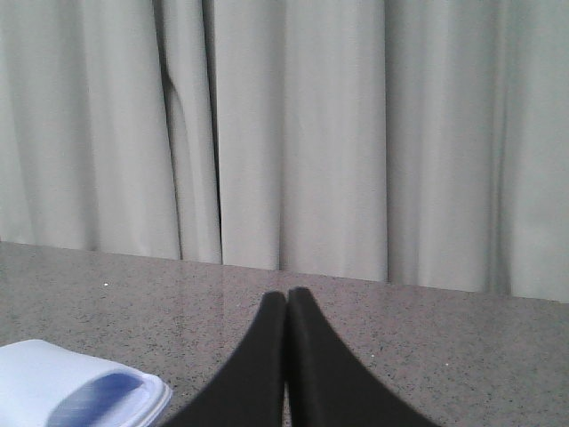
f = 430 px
Range to the surface at (405,161)? In this image, the depth of the surface at (405,161) is roughly 62.9 cm.
how far the surface at (178,333) from the surface at (405,161) The distance separating the surface at (178,333) and the surface at (405,161) is roughly 38.4 cm.
what is distance of the surface at (458,217) to the camera The range from the camera to the surface at (458,217) is 61.1 cm.
is the surface at (364,368) nearer to camera compared to the surface at (145,130) Yes.
How much distance separates the camera from the surface at (75,399)? From the viewpoint of this photo, the surface at (75,399) is 25.3 cm away.
Tell me whether the surface at (115,151) is closer to the camera than the surface at (178,333). No.
